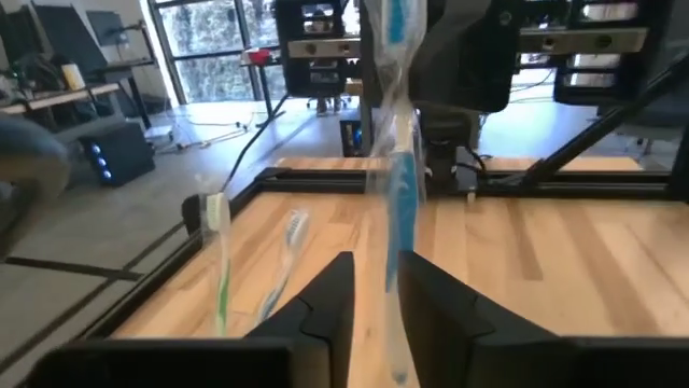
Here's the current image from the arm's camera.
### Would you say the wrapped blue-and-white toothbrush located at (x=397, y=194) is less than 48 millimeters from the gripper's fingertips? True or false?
True.

